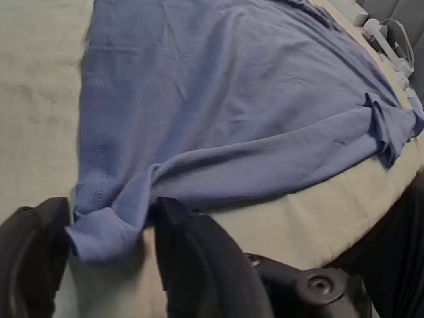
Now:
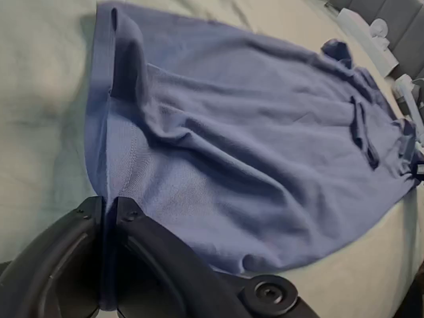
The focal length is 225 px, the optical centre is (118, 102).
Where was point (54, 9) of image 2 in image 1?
out of view
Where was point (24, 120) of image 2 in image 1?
[66, 5]
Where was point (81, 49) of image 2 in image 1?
out of view
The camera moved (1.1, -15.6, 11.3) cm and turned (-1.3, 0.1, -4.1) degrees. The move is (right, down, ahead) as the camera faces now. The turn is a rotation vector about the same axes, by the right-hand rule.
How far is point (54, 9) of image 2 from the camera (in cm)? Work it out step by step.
Match in image 1: out of view, so can't triangulate
Depth: about 26.4 cm
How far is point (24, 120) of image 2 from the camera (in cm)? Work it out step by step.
Match in image 1: (66, 5)
Lens distortion: too large to triangulate
Depth: about 16.5 cm
